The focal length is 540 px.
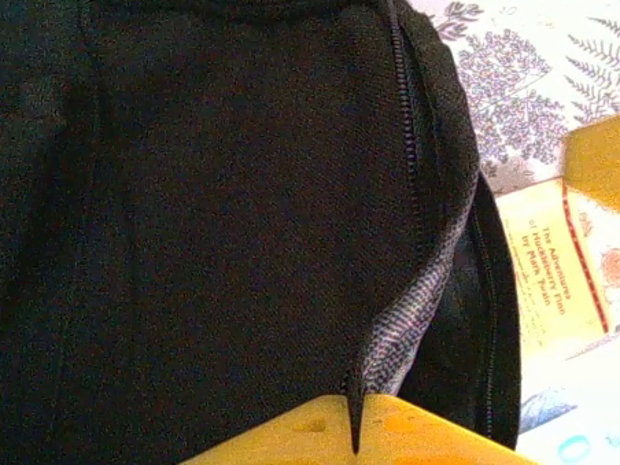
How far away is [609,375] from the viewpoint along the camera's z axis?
1.107 ft

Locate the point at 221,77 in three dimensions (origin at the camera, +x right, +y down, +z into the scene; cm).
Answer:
(-4.1, -7.3, 25.3)

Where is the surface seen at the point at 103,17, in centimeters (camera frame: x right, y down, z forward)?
(-9.8, -10.3, 25.9)

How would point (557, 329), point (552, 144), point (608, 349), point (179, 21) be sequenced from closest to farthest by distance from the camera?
point (179, 21) < point (557, 329) < point (608, 349) < point (552, 144)

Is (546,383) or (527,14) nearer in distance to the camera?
(546,383)

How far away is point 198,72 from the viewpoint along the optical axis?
255mm

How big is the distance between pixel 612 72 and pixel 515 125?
111mm

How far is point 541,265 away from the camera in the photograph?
1.051 ft

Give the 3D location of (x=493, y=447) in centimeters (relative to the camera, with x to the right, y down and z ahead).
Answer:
(2.5, 2.9, 7.0)

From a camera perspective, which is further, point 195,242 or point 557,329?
point 557,329

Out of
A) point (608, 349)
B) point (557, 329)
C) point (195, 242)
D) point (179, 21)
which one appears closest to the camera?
point (195, 242)

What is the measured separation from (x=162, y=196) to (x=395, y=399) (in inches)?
7.09

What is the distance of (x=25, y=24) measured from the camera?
25.6cm

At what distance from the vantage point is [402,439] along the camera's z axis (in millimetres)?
74

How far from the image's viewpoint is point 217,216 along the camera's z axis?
23.8 cm

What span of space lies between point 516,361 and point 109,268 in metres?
0.18

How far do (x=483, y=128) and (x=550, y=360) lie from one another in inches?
6.25

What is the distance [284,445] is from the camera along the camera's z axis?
7.4 cm

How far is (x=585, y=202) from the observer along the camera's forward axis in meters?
0.37

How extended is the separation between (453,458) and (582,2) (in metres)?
0.45

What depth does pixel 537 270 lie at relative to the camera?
31.9 cm

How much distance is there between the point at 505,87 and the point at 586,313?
6.55 inches

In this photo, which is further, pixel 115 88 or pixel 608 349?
pixel 608 349
